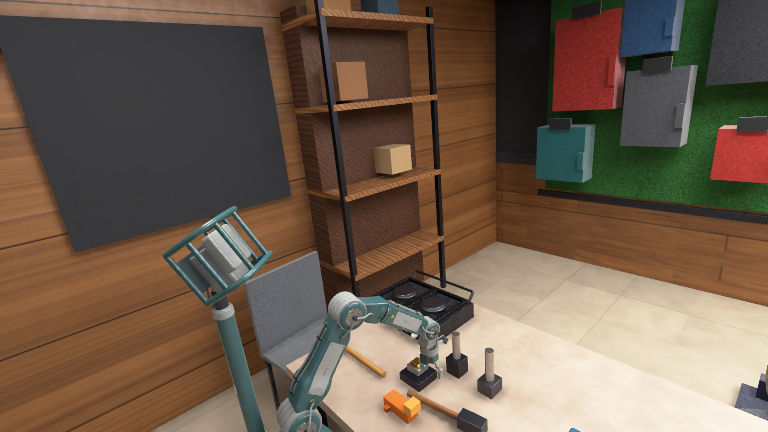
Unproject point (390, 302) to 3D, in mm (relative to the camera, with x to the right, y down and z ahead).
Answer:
(22, 288, 1257)

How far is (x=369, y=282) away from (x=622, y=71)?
282.3cm

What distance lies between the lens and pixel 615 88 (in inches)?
125.66

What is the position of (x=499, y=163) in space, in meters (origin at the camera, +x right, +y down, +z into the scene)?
(1.415, -0.643, 4.621)

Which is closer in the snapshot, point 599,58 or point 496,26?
point 599,58

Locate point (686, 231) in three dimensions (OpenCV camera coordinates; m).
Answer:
(2.717, 0.139, 3.389)

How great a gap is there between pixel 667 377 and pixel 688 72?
218.5 cm

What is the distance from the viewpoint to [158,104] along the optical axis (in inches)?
85.25

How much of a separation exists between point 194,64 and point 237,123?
40.9cm

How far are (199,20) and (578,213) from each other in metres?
3.850

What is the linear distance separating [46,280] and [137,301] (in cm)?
45.1

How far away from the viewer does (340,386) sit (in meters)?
1.695

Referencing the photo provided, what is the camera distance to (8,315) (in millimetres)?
1918

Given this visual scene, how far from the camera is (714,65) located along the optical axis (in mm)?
2680

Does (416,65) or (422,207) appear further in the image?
(422,207)

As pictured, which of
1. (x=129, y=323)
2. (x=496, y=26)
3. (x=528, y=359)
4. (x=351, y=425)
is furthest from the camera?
(x=496, y=26)

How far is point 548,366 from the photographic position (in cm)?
169.3

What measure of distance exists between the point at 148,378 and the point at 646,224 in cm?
429.9

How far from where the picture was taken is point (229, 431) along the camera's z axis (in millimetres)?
2410

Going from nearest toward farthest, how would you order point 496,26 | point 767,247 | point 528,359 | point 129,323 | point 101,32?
point 528,359 < point 101,32 < point 129,323 < point 767,247 < point 496,26

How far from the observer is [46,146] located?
1879 mm

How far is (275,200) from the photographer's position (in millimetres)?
2787

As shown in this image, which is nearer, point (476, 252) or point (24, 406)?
point (24, 406)
